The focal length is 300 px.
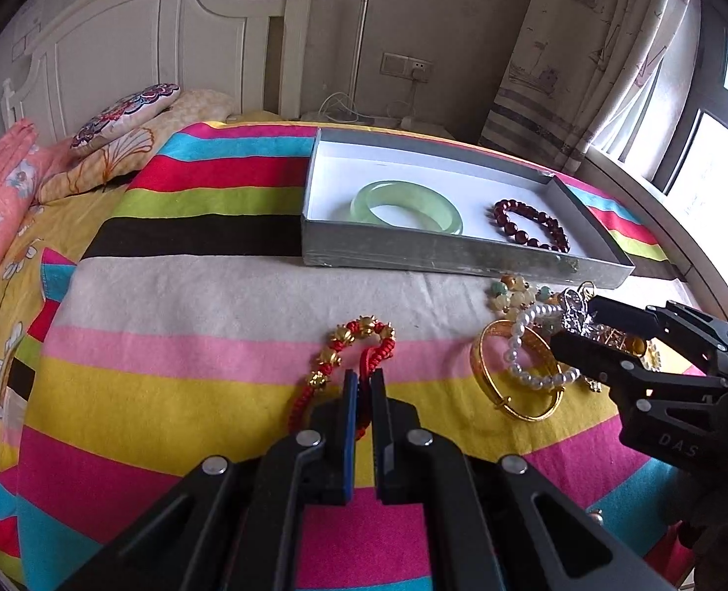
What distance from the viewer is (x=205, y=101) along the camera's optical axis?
2.251ft

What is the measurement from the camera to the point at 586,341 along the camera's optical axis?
0.399ft

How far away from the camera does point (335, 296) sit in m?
0.16

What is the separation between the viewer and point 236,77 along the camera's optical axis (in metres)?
0.74

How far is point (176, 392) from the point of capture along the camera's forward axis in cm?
11.3

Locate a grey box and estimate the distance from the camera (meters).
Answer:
(464, 265), 0.183 meters

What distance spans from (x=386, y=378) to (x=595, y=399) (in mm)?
136

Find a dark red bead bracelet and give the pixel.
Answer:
(530, 224)

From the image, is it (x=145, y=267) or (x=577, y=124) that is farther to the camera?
(x=577, y=124)

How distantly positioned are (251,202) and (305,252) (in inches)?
3.44

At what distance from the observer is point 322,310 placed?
6.19 inches

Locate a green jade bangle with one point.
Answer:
(408, 203)

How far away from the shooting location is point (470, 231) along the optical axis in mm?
227

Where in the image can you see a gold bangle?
[513,370]

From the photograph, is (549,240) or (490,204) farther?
(490,204)

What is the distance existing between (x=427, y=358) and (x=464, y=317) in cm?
3.9

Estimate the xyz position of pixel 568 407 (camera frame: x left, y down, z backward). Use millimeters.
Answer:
(-116, 62, -135)

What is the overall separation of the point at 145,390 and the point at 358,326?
0.11 m

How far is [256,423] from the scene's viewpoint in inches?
4.42

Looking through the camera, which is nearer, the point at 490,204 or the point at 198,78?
the point at 490,204

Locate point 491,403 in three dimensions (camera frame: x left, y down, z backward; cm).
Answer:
(-6.2, 5.3, -13.3)
